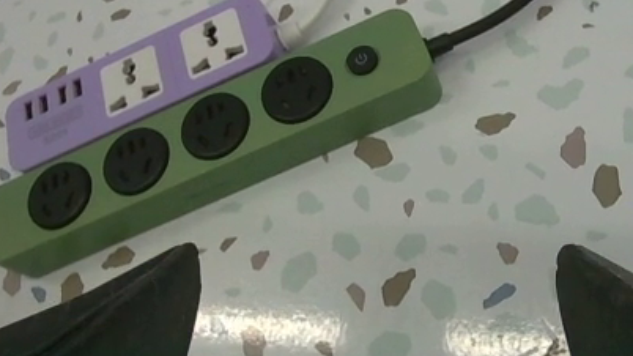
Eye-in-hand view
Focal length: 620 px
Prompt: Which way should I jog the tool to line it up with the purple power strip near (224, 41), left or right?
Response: left

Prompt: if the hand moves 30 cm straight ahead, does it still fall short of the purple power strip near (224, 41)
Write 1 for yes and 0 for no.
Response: 0

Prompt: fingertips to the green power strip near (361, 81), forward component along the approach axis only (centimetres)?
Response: 14.7

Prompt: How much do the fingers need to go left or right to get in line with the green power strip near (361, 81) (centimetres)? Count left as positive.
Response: +0.9

